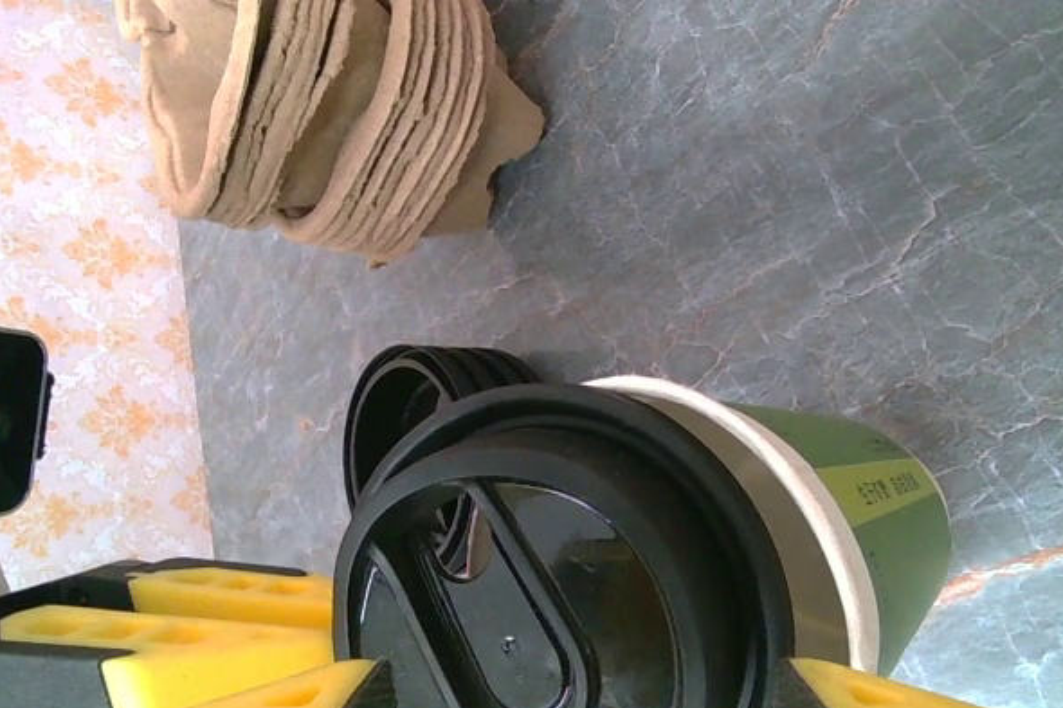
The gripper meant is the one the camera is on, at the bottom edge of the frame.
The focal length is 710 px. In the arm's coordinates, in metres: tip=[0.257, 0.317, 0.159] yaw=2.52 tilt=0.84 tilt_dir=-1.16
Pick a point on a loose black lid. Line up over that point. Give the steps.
Loose black lid: at (402, 393)
Where the gripper would land: (649, 661)
Error right in the image ≈ -0.187 m
Error up in the image ≈ 0.037 m
Image right, in the arm's axes = (cos(yaw), sin(yaw)) = (cos(2.52), sin(2.52)) = (-0.813, 0.582)
Image up, in the arm's axes = (-sin(yaw), cos(yaw)) = (-0.582, -0.813)
Move = error right · image right + error up · image up = -0.187 · (-0.813, 0.582) + 0.037 · (-0.582, -0.813) = (0.130, -0.139) m
New position = tip + move = (0.257, 0.317) + (0.130, -0.139) = (0.387, 0.178) m
Length of the move = √(0.130² + (-0.139)²) = 0.190 m
Lined up already (within 0.02 m)? 0.190 ≥ 0.02, so no
